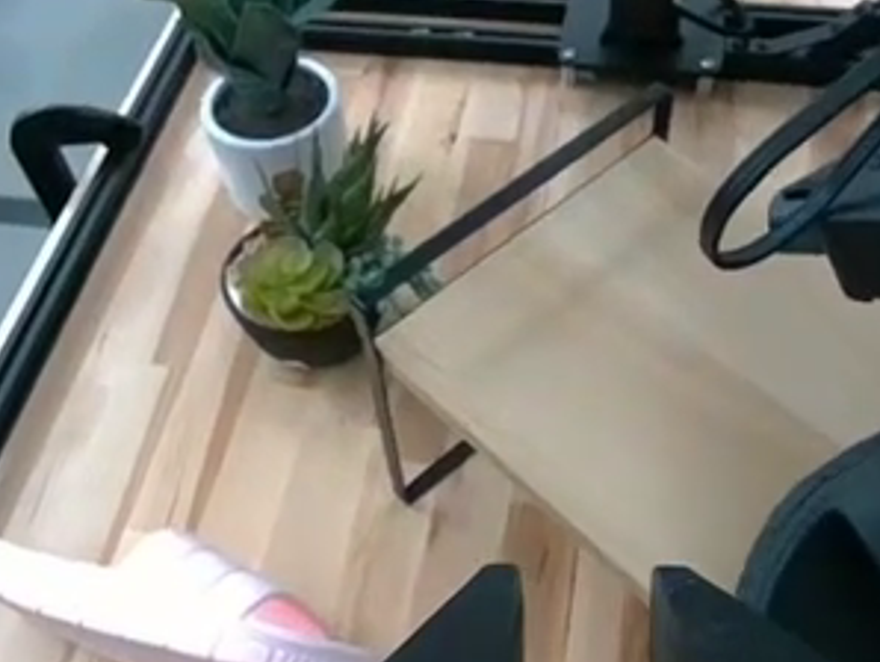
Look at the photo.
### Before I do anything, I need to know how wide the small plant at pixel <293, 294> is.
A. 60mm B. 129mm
A

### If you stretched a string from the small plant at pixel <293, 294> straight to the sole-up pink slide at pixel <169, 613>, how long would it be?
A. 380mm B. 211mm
B

